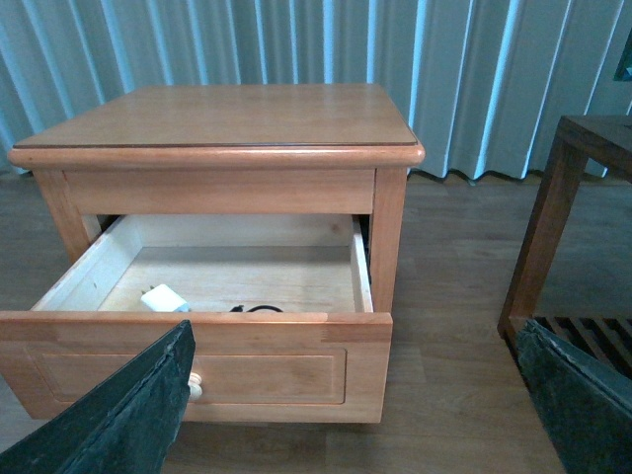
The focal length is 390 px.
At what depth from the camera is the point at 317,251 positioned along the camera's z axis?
60.4cm

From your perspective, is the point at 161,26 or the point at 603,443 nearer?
the point at 603,443

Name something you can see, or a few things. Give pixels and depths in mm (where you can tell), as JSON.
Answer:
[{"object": "dark wooden table", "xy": [551, 212], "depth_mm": 688}, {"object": "charger", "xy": [165, 299], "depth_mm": 502}, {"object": "knob", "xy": [195, 386]}, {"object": "cable", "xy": [262, 307]}]

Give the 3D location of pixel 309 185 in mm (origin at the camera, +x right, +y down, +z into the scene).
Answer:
(-8, -67, 466)

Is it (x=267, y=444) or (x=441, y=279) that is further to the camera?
(x=441, y=279)

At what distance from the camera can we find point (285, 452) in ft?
2.101

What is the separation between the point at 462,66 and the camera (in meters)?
1.327

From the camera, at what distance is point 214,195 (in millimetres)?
476

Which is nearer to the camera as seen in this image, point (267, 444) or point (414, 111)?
point (267, 444)

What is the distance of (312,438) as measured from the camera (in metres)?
0.659

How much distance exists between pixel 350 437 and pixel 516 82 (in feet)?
4.195

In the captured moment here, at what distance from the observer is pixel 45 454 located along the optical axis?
6.0 cm

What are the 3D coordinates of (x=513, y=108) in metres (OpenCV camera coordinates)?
(0.700, -0.475, 1.384)

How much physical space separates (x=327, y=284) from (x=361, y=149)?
19.3 centimetres

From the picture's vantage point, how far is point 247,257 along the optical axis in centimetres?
59.6

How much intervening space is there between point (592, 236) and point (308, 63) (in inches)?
41.88

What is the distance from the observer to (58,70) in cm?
140.6

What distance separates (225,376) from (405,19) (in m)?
1.290
